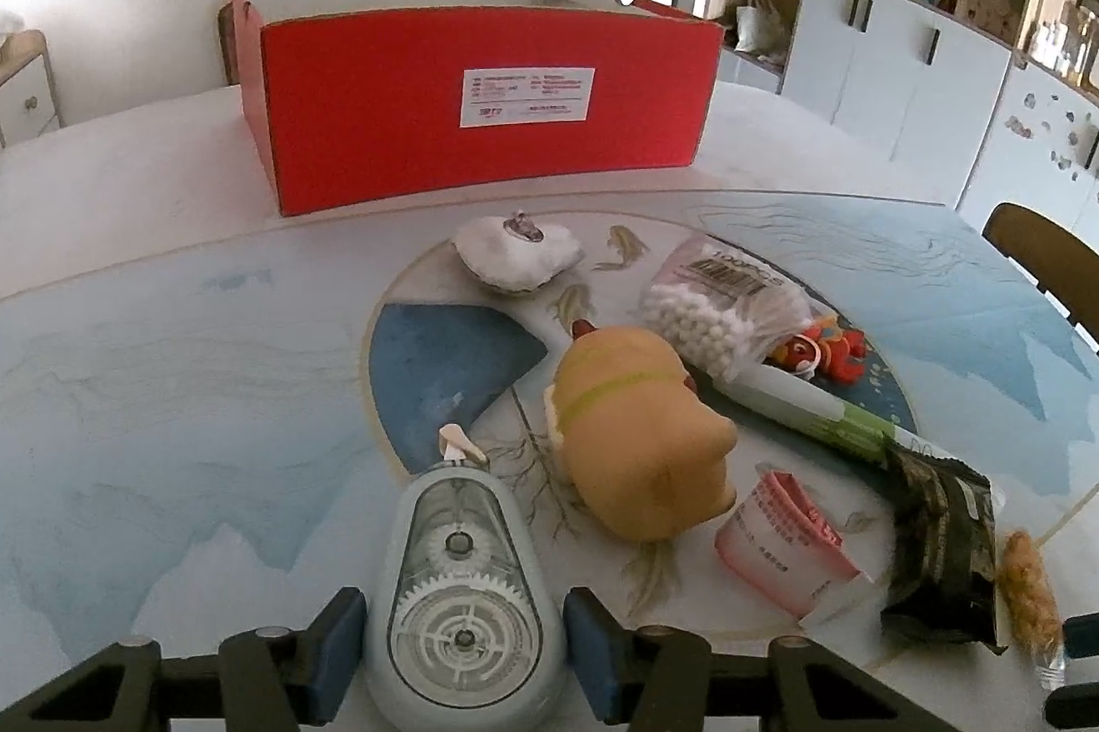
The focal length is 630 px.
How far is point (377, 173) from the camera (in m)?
0.307
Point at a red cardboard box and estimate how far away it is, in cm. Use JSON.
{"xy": [398, 80], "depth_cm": 26.7}
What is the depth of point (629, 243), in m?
0.302
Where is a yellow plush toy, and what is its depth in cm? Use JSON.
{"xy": [639, 445], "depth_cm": 15.6}
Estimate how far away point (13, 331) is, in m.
0.247
